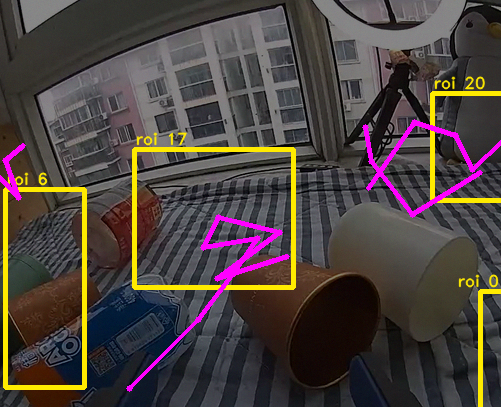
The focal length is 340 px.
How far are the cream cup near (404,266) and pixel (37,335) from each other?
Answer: Roughly 27.0 centimeters in a straight line.
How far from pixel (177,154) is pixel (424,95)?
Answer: Best guess: 51.2 centimeters.
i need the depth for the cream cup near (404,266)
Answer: Maybe 17.6 centimeters.
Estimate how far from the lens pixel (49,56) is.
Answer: About 60.5 centimeters from the camera.
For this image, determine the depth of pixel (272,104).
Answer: The camera is 64.5 centimeters from pixel (272,104).
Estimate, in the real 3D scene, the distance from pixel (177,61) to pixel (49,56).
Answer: Close to 29.8 centimeters.
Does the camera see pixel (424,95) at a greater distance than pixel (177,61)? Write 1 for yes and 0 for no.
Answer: 0
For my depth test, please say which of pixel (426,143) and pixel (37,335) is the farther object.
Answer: pixel (426,143)
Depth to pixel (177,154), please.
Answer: That's 72.9 centimeters.
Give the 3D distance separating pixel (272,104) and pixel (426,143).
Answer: Just about 30.4 centimeters.
